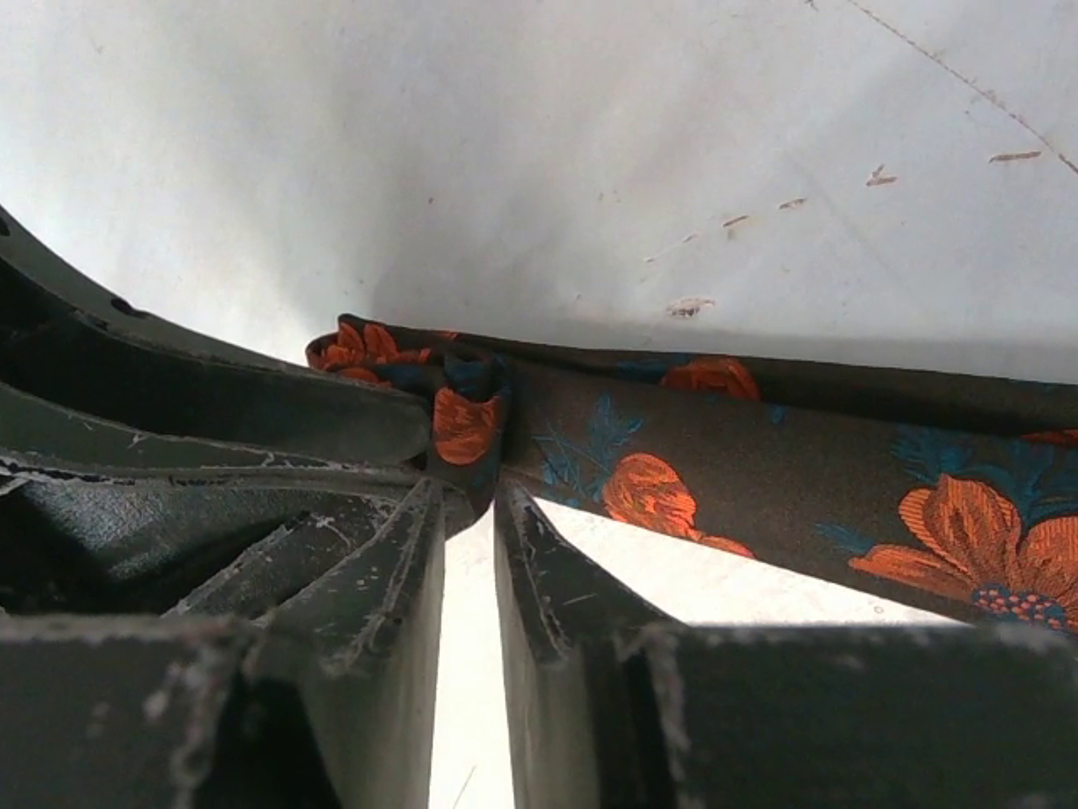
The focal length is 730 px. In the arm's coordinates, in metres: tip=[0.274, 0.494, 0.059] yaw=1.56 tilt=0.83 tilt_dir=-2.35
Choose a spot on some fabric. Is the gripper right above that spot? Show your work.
Fabric: at (955, 492)
Where the gripper would land: (561, 437)
Gap right in the picture ≈ 0.081 m
Gap up in the picture ≈ 0.010 m (as if seen from straight overhead; perspective puts the point's pixel below the landing spot)
Picture right, in the arm's axes = (cos(yaw), sin(yaw)) = (cos(1.56), sin(1.56)) = (0.011, 1.000)
Picture up, in the arm's axes = (-sin(yaw), cos(yaw)) = (-1.000, 0.011)
Move = gap right × picture right + gap up × picture up = 0.081 × (0.011, 1.000) + 0.010 × (-1.000, 0.011) = (-0.009, 0.081) m
Goal = tip + move = (0.274, 0.494) + (-0.009, 0.081) = (0.265, 0.575) m
Distance to move = √((-0.009)² + 0.081²) = 0.081 m
Lined up (within 0.02 m)? 0.081 ≥ 0.02, so no
